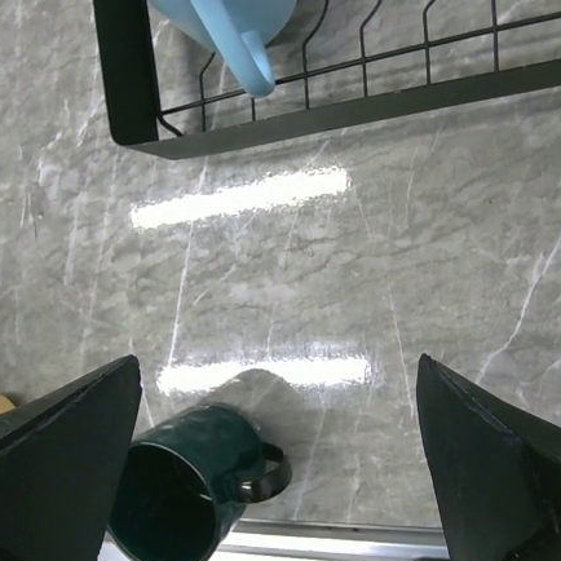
Prompt: Would the gripper have to move left or right to meet the light blue cup seen at (235,29)?
a) left b) right
Response: a)

Prompt: Give the lateral move that would center the gripper on the dark teal green cup seen at (184,509).
a) left 3 inches b) right 3 inches
Response: a)

Prompt: How deep is the light blue cup seen at (235,29) relative to the fingertips, in the gripper's pointing direction?
a) 7 inches b) 10 inches
Response: a)

Prompt: If the end effector travels 3 inches straight along where it's pointed, does it stop short of the dark teal green cup seen at (184,509)?
a) Yes b) No
Response: b)

